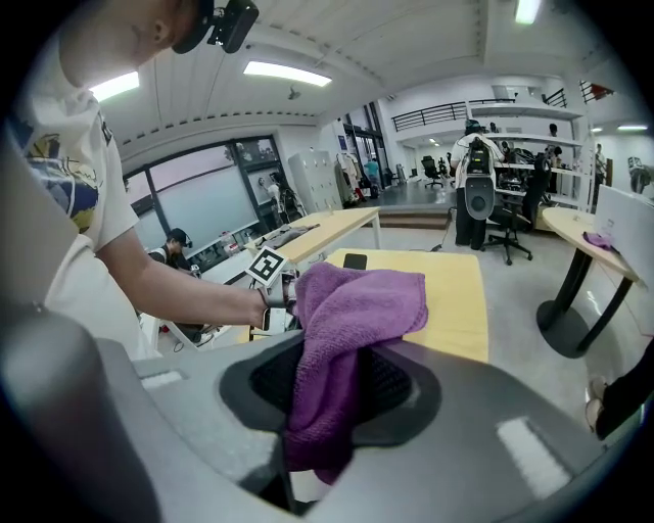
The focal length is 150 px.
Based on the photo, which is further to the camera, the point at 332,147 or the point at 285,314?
the point at 332,147

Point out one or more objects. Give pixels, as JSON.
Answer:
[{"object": "bunched purple cloth", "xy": [347, 316]}]

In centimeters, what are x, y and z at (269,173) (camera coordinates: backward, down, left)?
(-292.0, -184.7, 135.6)

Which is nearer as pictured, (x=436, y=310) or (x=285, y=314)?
(x=285, y=314)

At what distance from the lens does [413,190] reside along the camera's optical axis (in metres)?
4.57

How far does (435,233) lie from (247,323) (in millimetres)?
2692

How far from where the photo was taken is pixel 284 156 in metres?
2.88

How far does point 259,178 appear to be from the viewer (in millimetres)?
2797

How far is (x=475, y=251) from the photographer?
4.972 feet

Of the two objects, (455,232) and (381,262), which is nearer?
(381,262)

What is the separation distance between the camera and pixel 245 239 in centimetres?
282.5

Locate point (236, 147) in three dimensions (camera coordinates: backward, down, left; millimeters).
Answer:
(-2331, -2175, 1867)

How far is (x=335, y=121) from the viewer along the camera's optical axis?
11.878 feet

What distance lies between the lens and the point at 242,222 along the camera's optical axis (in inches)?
107.89

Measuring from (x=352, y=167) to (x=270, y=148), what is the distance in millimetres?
2135

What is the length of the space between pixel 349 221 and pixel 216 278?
256.6 centimetres

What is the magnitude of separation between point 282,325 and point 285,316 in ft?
0.06

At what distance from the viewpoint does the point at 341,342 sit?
73mm
